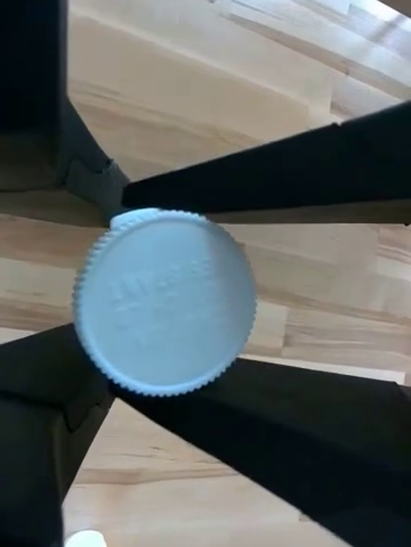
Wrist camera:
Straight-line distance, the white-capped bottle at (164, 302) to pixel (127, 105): 24.5 centimeters.
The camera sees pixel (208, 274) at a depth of 6.3 centimeters.
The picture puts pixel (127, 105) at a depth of 26.3 centimeters.
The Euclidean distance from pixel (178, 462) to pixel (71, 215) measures 26.0 centimeters.
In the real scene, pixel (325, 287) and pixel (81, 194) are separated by 29.9 centimeters, point to point.
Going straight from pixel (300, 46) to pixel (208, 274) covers 33.4 centimeters.
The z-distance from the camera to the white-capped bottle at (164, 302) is 6.1 centimeters.
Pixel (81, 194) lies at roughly 6.2 centimeters from the camera.
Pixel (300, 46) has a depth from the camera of 31.4 centimeters.
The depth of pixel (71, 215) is 7.8 centimeters.
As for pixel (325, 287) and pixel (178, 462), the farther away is pixel (325, 287).
